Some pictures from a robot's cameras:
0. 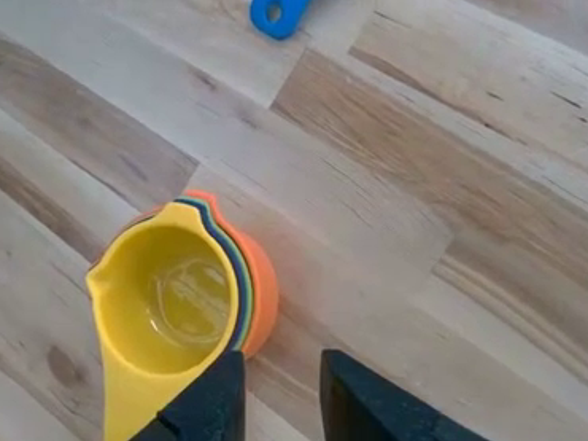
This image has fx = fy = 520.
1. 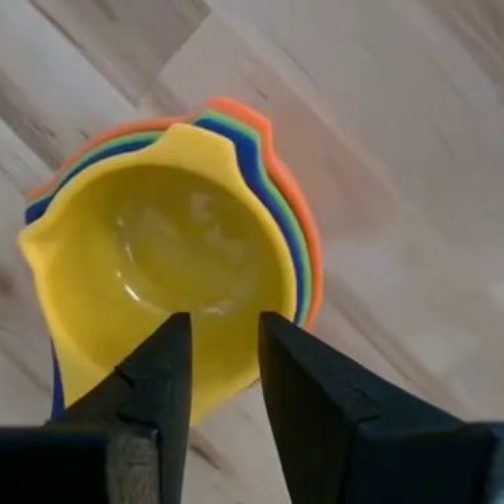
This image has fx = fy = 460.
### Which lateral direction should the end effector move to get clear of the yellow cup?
right

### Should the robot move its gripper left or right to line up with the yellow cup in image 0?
left

